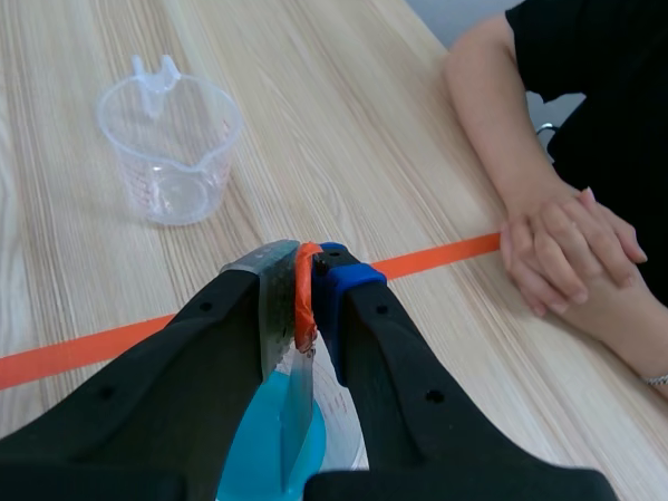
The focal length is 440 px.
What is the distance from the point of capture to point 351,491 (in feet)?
0.140

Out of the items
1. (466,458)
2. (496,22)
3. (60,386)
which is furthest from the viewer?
(496,22)

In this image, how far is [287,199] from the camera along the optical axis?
0.404m

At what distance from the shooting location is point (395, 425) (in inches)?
2.62

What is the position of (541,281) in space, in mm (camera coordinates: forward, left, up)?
(379, -184, -28)

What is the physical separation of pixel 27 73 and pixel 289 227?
0.282 metres

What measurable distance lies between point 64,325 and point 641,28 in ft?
1.988

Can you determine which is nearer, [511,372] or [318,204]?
[511,372]

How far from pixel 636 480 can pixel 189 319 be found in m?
0.404

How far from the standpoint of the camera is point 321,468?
0.836ft

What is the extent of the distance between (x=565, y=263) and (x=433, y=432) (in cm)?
34.8

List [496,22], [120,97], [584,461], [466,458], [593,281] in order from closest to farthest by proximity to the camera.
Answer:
[466,458] < [120,97] < [584,461] < [593,281] < [496,22]

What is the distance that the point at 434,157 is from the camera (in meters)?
0.499

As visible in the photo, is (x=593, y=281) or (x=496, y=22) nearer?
(x=593, y=281)

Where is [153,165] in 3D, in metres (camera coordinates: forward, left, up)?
(0.281, 0.115, 0.054)

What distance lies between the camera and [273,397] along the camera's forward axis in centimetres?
26.9

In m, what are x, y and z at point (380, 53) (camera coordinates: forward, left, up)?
(0.601, -0.065, 0.275)

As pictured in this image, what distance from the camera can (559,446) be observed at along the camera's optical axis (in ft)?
1.095

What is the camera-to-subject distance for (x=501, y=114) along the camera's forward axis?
0.493 metres

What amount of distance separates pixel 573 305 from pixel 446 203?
0.159 m

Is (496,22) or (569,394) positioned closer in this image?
(569,394)

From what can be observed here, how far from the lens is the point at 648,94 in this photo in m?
0.461

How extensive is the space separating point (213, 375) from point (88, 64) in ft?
1.509
